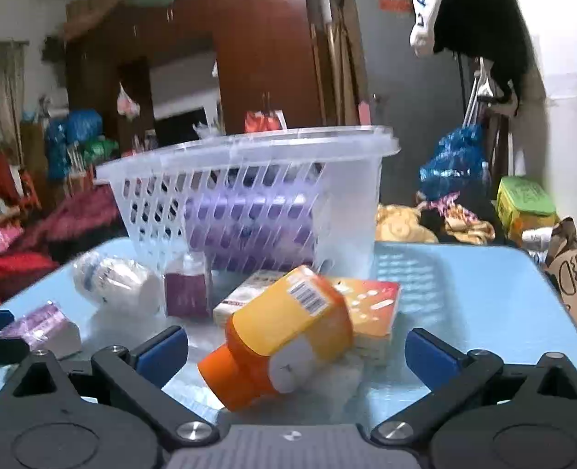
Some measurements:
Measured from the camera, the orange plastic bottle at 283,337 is 0.5 ft away.
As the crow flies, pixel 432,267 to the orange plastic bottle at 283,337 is 0.7 ft.
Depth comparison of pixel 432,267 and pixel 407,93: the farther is pixel 407,93.
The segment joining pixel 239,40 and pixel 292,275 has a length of 8.6 ft.
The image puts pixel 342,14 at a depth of 8.0 ft.
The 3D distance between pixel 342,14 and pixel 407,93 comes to 3.0 ft.
